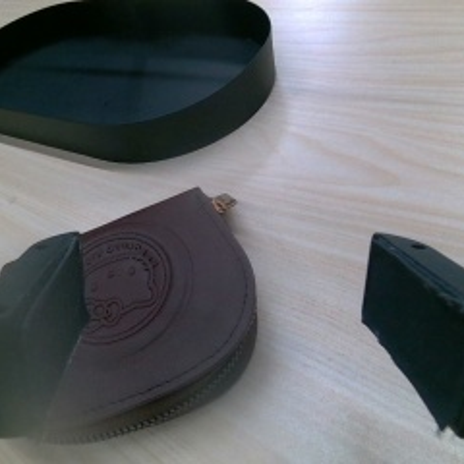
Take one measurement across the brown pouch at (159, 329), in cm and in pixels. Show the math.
Real span: about 9.6 cm
Edge pixels: (140, 427), (187, 192)
Span in the image = sqrt((187 - 140)^2 + (427 - 192)^2) = 240 px
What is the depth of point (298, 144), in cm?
23.0
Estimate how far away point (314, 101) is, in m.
0.250
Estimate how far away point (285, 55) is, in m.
0.292
